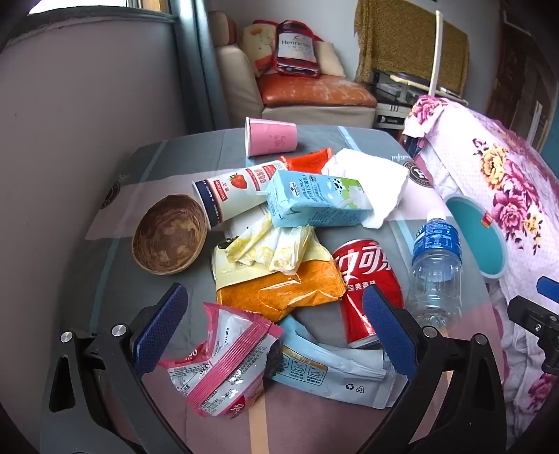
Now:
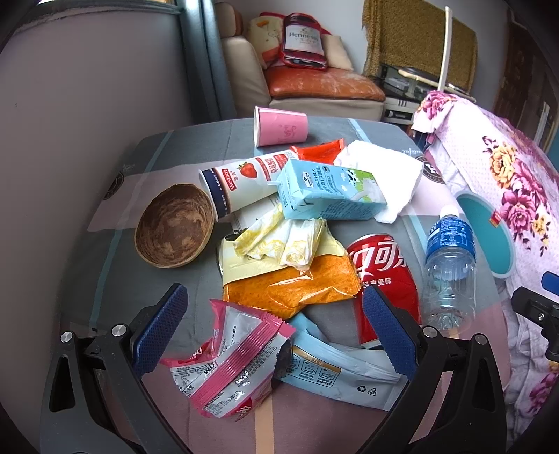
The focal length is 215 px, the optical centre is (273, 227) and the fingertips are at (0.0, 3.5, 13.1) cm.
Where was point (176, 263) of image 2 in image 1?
[172, 270]
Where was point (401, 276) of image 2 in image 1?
[385, 278]
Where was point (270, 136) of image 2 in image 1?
[261, 146]
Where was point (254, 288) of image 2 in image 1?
[245, 292]
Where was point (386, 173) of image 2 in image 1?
[373, 180]
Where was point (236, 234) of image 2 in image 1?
[227, 242]
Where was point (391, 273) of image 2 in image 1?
[375, 276]
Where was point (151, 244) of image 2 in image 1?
[148, 252]
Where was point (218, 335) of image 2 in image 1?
[212, 337]
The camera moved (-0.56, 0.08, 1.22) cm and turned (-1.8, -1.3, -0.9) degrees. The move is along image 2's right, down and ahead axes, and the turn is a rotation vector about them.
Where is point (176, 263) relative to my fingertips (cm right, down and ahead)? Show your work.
Match in image 1: (172, 270)
Lens distortion: small
Corrected for the turn = (172, 270) rotated by (1.8, 1.3, 0.9) degrees = (178, 261)
Disparity in x = 178 - 176 = 2 px, too small to triangulate
Depth by eye ~ 20.6 cm
Right of the camera ~ -10.1 cm
Down from the camera ~ 3.8 cm
Offset = (right, down, depth) - fingertips = (-10.1, 3.8, 20.6) - (0.0, 3.5, 13.1) = (-10.1, 0.3, 7.5) cm
Is that point where the fingertips would close? no
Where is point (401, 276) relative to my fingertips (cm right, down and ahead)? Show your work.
Match in image 1: (385, 278)
Lens distortion: too large to triangulate
Depth by eye ~ 15.6 cm
Right of the camera ~ 10.9 cm
Down from the camera ~ 4.2 cm
Offset = (right, down, depth) - fingertips = (10.9, 4.2, 15.6) - (0.0, 3.5, 13.1) = (10.9, 0.7, 2.5) cm
Is that point where the fingertips would close? no
